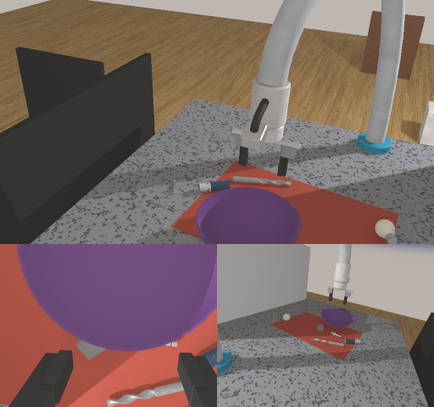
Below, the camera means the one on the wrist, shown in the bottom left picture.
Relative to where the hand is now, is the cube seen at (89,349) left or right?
The answer is left.
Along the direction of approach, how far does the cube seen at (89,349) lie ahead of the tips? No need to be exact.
11 centimeters ahead.
